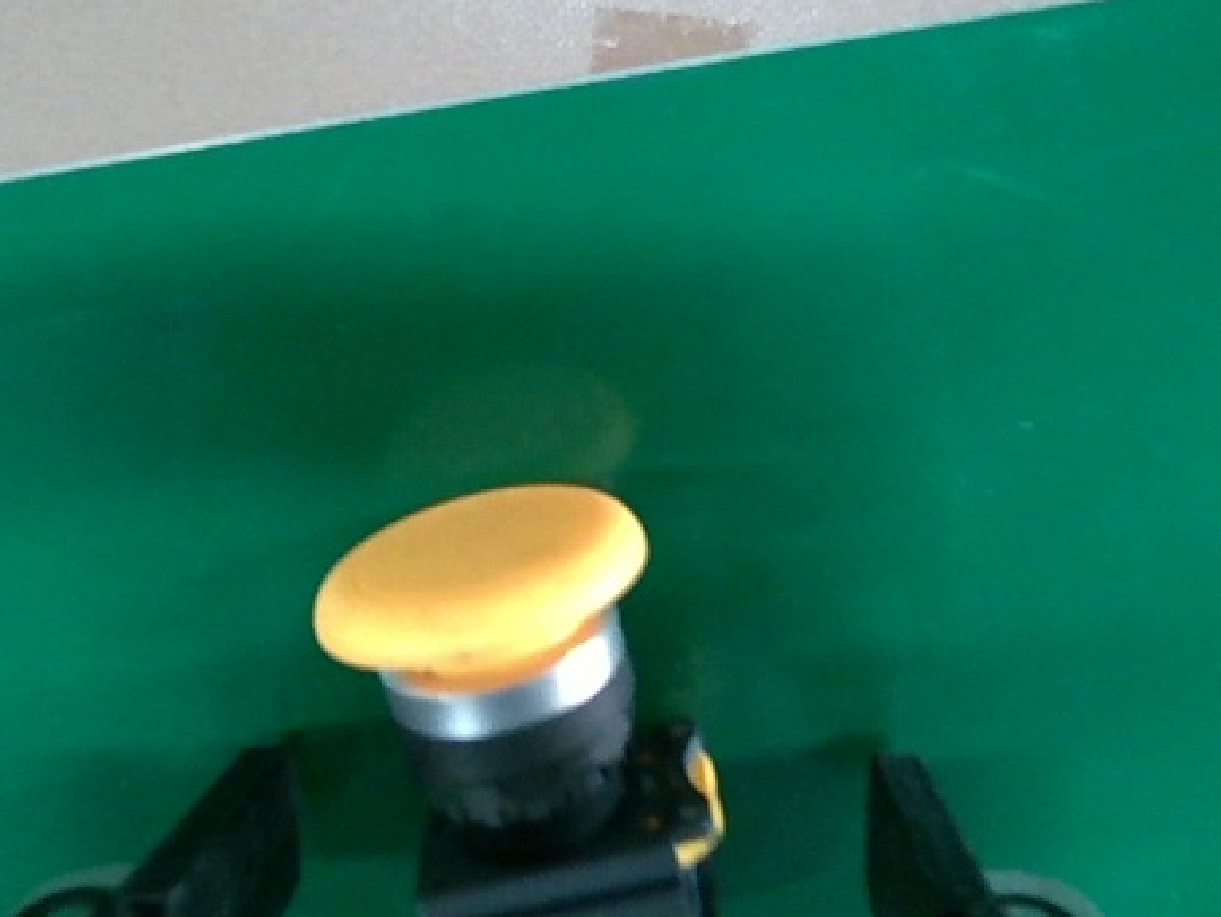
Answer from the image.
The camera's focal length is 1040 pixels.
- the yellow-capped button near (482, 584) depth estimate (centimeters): 12.1
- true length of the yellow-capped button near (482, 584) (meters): 0.040
